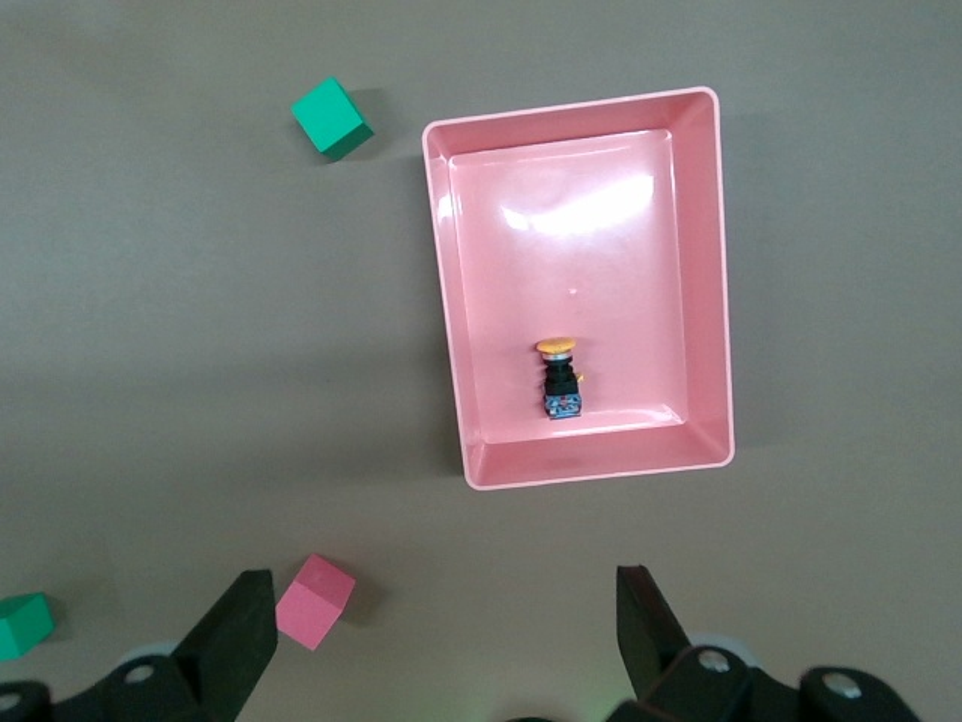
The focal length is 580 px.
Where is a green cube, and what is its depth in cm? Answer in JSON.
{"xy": [328, 116], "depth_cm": 51.3}
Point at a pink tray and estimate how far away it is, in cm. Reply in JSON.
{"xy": [579, 224], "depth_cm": 56.9}
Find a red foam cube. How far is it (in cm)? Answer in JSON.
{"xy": [311, 602], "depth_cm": 60.0}
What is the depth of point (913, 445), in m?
0.598
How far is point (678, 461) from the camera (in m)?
0.526
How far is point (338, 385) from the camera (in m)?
0.612
